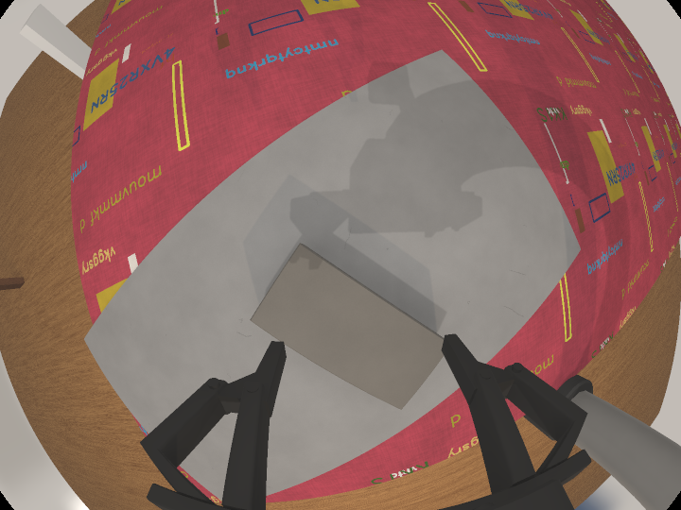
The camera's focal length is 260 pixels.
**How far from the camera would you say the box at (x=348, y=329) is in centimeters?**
16.6

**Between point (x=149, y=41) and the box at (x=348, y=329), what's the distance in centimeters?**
42.6

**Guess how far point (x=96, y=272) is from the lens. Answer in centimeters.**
18.8

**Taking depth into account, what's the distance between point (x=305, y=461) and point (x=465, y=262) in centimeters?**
24.0

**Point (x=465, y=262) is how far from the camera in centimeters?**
19.9

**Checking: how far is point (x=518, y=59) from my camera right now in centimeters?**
20.5

